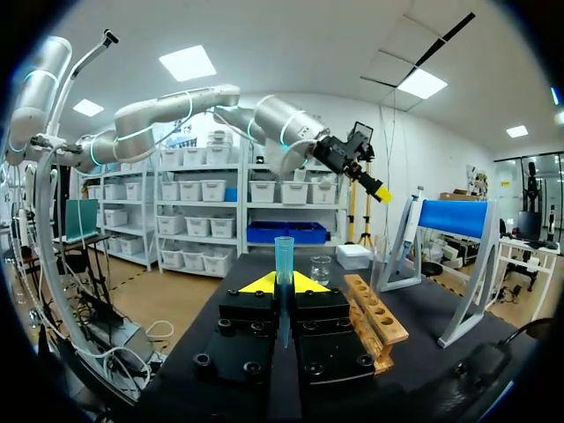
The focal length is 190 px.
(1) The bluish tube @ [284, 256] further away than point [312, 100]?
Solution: No.
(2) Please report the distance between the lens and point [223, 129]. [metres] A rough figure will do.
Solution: 2.44 metres.
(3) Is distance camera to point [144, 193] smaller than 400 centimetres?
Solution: Yes.
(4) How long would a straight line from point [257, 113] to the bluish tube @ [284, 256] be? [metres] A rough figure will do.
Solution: 0.42 metres.
